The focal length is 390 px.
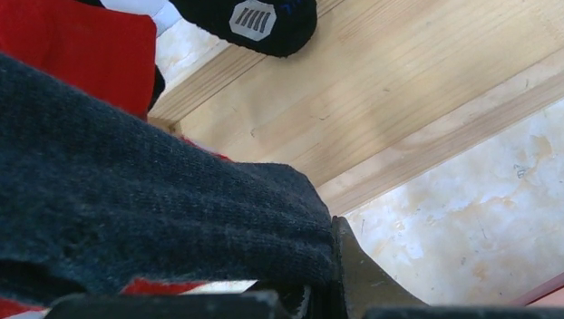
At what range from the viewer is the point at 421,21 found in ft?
1.251

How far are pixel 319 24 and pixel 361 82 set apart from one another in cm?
9.7

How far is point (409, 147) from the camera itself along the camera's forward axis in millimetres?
304

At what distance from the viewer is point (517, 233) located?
0.945 feet

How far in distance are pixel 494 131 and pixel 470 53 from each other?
0.081m

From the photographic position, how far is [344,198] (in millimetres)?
343

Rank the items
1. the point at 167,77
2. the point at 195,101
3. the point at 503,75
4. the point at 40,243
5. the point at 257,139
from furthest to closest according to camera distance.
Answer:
the point at 167,77 > the point at 195,101 > the point at 257,139 > the point at 503,75 > the point at 40,243

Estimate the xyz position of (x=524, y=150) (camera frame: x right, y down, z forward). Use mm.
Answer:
(200, -8, 301)

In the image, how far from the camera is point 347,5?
1.428ft

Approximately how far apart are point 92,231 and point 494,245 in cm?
30.9

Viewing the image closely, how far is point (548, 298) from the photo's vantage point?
0.135m

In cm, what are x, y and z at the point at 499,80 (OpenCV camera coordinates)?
(19.0, -7.0, 32.4)

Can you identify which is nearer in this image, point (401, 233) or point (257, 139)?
point (401, 233)

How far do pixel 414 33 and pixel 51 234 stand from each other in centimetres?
38.4

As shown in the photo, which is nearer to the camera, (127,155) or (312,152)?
(127,155)

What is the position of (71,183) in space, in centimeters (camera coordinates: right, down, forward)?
(-3.6, 0.4, 7.2)

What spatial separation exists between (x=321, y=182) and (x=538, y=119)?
8.02 inches

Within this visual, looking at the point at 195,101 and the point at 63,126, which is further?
the point at 195,101

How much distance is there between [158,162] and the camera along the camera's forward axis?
8.6cm

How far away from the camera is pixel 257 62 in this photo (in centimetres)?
48.7

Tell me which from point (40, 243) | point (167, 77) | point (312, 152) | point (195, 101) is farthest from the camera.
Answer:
point (167, 77)

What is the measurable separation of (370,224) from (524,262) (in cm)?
13.3

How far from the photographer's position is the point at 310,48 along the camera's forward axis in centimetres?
44.9
